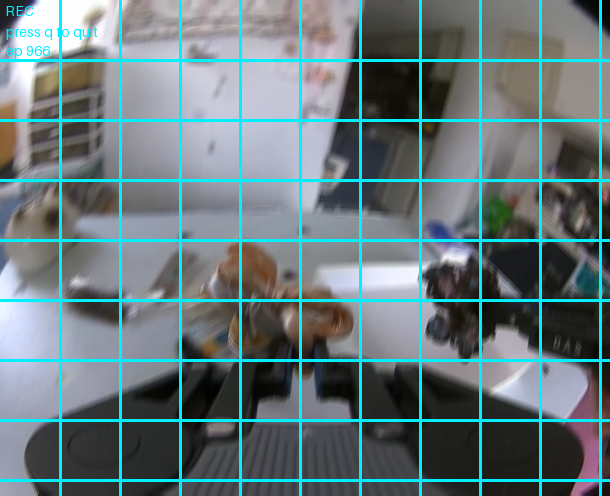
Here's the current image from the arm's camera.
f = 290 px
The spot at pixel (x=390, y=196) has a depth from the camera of 260 cm.
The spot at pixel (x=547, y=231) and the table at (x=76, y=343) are 204 cm apart.
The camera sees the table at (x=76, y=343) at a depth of 29 cm.
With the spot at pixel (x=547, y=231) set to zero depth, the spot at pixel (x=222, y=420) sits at -116 cm.
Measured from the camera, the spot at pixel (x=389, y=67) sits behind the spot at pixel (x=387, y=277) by 185 cm.
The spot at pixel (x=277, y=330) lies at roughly 14 cm from the camera.
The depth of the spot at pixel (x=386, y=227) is 73 cm.
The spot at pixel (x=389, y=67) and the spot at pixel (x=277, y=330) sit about 334 cm from each other.
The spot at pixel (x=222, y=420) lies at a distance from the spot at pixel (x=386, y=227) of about 73 cm.
